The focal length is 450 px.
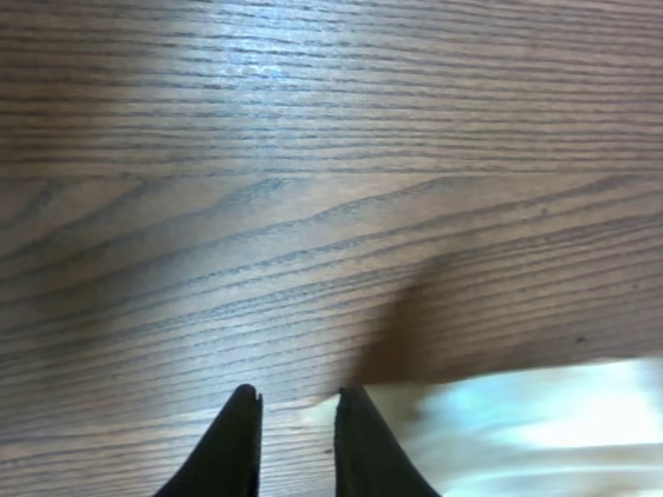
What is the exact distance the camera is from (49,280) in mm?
172

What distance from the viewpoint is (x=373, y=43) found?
0.581ft

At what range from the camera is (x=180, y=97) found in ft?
0.53

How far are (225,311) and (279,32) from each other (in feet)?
0.39

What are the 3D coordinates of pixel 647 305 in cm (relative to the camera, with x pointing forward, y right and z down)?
(29.4, 19.5, 3.6)

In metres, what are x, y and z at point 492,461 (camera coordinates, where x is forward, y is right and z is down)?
(0.310, 0.108, 0.144)

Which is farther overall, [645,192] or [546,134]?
[645,192]

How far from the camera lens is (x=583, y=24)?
0.665ft

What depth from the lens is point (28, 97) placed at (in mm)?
146

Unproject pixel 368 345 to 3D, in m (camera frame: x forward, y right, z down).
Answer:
(0.237, 0.019, 0.051)

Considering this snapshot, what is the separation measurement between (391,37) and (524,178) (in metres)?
0.10

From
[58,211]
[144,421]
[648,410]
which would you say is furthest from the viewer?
[648,410]

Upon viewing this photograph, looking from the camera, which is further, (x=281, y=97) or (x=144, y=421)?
(x=144, y=421)

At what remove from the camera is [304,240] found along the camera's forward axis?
202mm

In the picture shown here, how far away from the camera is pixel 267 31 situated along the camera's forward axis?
16.3 cm

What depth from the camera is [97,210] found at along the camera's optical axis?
0.17m

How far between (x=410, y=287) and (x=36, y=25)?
0.19 m

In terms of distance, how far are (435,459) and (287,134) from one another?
0.744 feet

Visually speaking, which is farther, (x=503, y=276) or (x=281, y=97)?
(x=503, y=276)

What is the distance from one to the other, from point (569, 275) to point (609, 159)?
65 mm

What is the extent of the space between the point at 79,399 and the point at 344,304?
0.435 feet

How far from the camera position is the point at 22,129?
0.15 meters

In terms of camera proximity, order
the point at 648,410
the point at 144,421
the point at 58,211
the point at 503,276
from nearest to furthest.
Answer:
the point at 58,211, the point at 144,421, the point at 503,276, the point at 648,410
